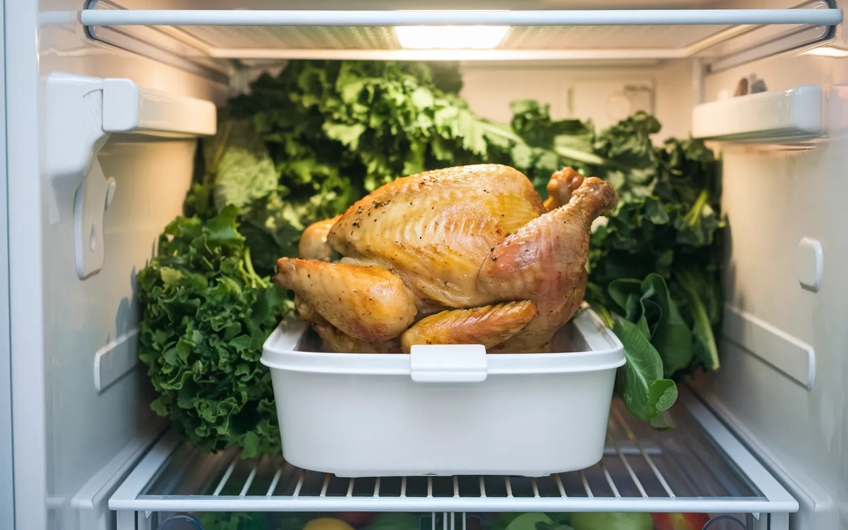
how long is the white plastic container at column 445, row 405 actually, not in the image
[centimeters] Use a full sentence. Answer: Tip to tip, the white plastic container at column 445, row 405 measures about 24.4 cm.
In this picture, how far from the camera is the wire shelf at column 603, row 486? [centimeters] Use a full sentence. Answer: The z-distance from the camera to the wire shelf at column 603, row 486 is 91.0 cm.
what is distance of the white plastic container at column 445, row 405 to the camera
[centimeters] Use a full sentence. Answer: The white plastic container at column 445, row 405 has a depth from the camera of 82.0 cm.
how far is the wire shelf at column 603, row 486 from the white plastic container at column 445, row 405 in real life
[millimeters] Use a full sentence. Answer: The white plastic container at column 445, row 405 and the wire shelf at column 603, row 486 sit about 175 mm from each other.
